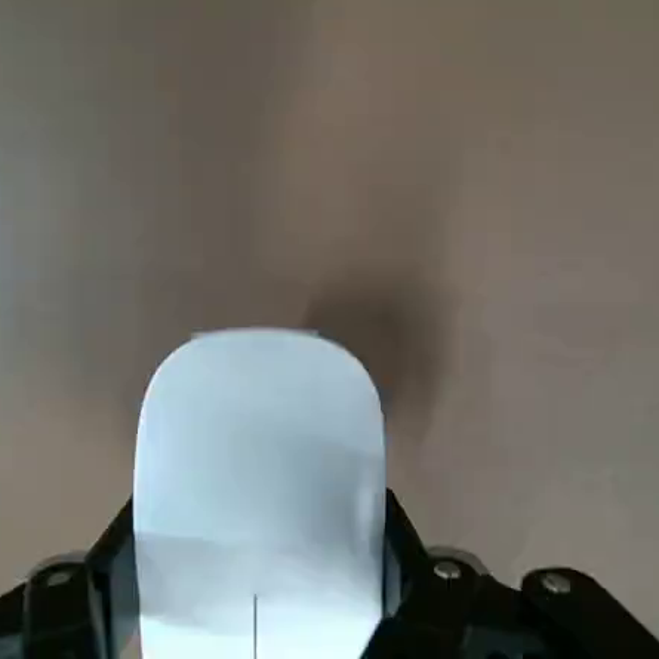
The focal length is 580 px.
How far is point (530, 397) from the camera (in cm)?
16.6
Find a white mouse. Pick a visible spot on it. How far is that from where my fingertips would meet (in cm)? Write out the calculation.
Where the fingertips would meet: pixel (268, 507), depth ≈ 15.6 cm
White mouse: pixel (259, 477), depth ≈ 12.7 cm
Ahead = object depth − fingertip depth = 12.7 − 15.6 = -2.9 cm
Right of the fingertips ≈ 0.0 cm
Down from the fingertips ≈ -1.6 cm
Total distance = √(ahead² + right² + down²) = √((-2.9)² + 0.0² + (-1.6)²) = 3.3 cm
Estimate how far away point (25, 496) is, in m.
0.197
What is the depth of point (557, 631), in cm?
8.9
